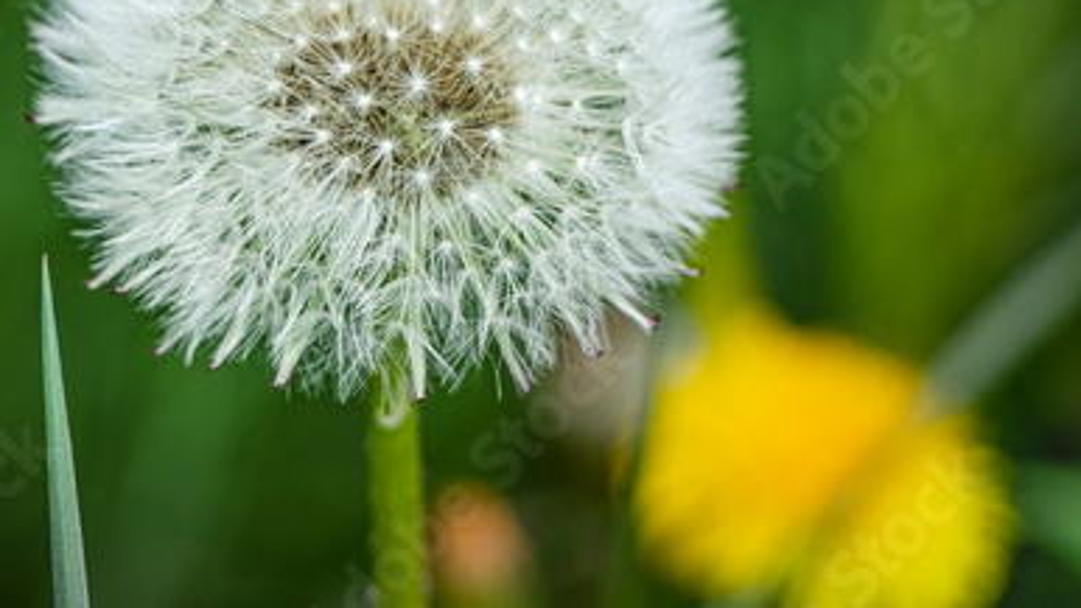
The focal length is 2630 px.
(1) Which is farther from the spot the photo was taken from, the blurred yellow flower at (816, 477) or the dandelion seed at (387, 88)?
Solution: The blurred yellow flower.
